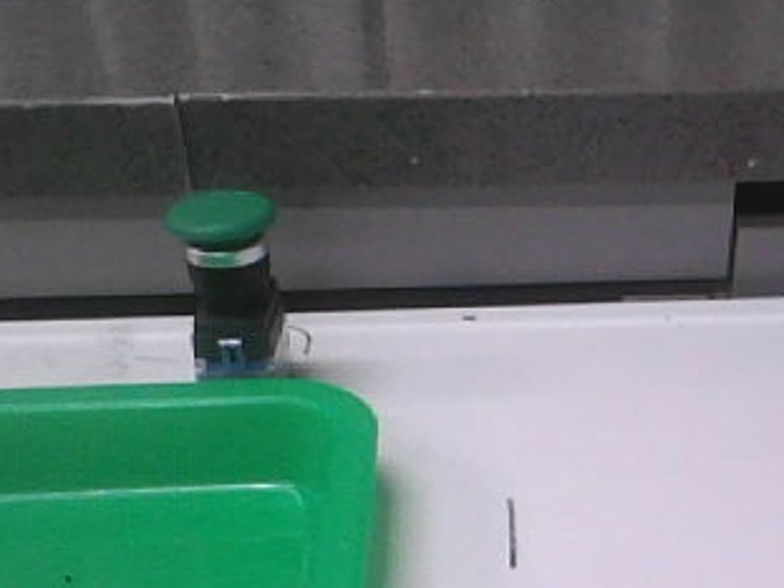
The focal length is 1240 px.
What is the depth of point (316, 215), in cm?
52.1
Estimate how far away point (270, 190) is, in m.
0.510
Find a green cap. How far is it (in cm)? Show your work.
Location: (207, 218)
Opposite edges: (167, 219), (273, 219)
Size in the image = 273 - 167 = 106 px
True size ≈ 3.7 cm
Depth = focal length × true size / size in the image = 1240 × 3.7 / 106 = 43.3 cm
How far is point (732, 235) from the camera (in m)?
0.548
